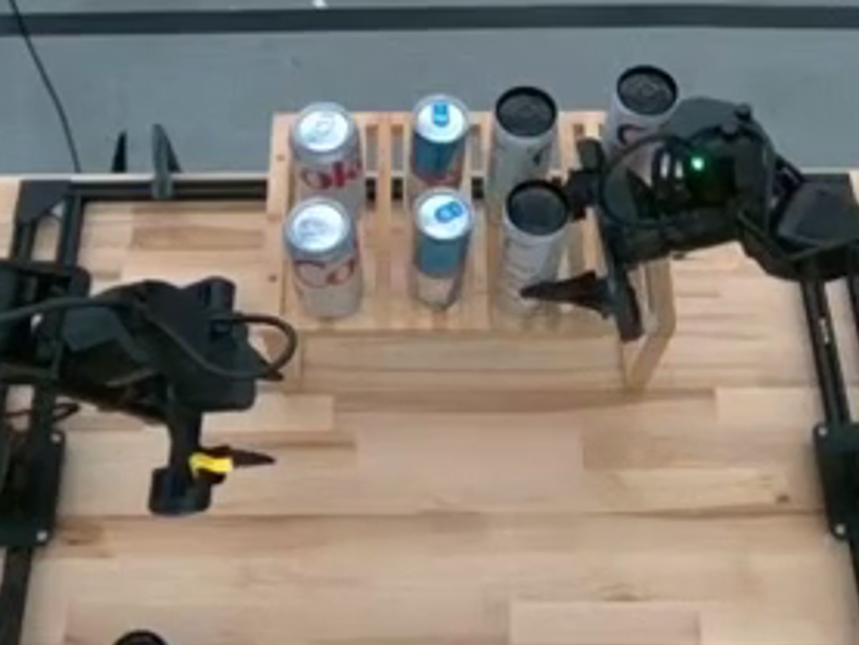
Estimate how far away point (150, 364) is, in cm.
61.5
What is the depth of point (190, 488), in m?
0.703
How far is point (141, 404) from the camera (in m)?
0.701
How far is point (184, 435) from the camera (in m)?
0.734
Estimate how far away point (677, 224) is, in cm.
83.9
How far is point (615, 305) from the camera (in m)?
0.830
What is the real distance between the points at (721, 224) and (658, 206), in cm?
5.4
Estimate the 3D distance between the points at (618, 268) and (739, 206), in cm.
11.7
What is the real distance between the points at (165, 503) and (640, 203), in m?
0.441
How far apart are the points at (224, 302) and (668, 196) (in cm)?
38.5
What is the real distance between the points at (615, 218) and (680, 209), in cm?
7.5
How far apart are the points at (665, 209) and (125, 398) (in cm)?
46.8
